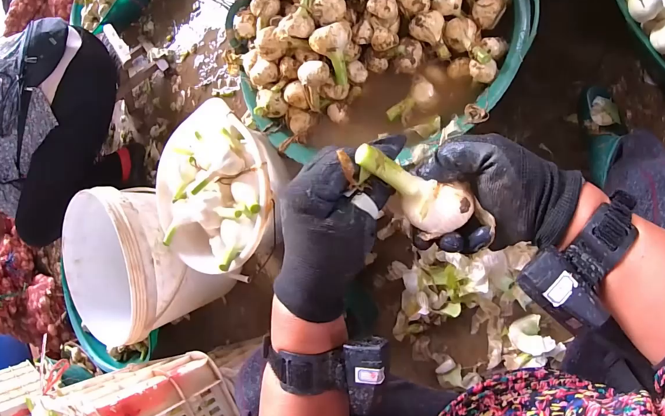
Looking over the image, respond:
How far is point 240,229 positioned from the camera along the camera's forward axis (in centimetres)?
56.9

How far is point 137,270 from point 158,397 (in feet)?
0.724

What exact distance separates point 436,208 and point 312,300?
0.112 meters

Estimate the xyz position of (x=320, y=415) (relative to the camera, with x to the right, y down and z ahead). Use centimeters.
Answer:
(-1.7, 17.1, 26.3)

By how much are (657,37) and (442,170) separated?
0.493 meters

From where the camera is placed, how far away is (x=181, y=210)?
2.074ft

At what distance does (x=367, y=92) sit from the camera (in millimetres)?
590

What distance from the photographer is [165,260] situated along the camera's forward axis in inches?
24.50

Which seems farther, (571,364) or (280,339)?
(571,364)

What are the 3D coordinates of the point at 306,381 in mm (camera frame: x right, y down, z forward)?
(-25, 134, 256)

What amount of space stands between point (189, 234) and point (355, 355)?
0.514 m

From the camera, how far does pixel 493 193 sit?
0.230m

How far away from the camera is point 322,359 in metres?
0.267

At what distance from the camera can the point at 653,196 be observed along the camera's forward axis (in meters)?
0.222

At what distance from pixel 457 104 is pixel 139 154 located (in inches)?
37.74

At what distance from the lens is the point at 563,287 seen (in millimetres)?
196

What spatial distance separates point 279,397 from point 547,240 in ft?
0.805

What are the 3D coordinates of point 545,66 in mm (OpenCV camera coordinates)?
(416, -286, 587)

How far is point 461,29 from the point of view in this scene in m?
0.491
